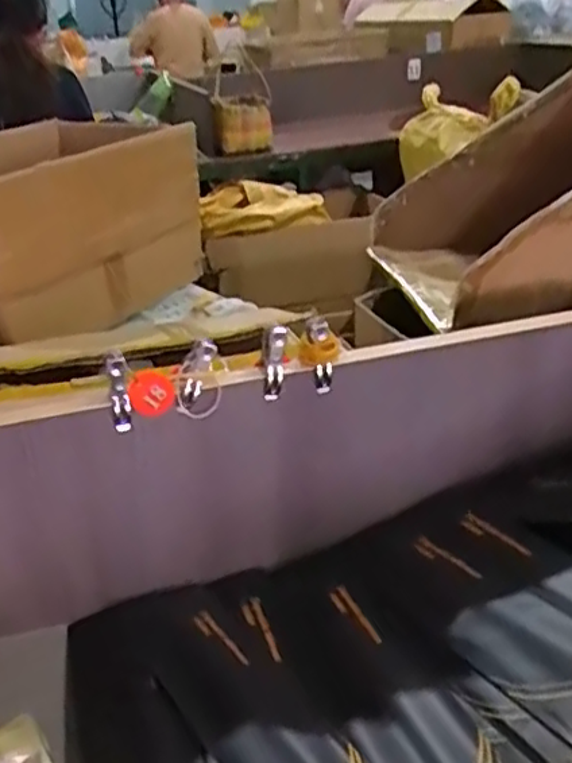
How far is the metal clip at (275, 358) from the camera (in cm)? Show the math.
Endpoints: (276, 325), (269, 401)
Real size ≈ 5.9 cm
Size in the image = √((276 − 269)² + (401 − 325)²) = 76 px
Focal length ≈ 760 px
Depth = focal length × real size ÷ size in the image = 760 × 5.9 ÷ 76 = 59.0 cm
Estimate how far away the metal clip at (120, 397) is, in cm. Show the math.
Endpoints: (114, 352), (126, 432)
Real size ≈ 6.1 cm
Size in the image = √((126 − 114)² + (432 − 352)²) = 81 px
Depth = focal length × real size ÷ size in the image = 760 × 6.1 ÷ 81 = 57.2 cm
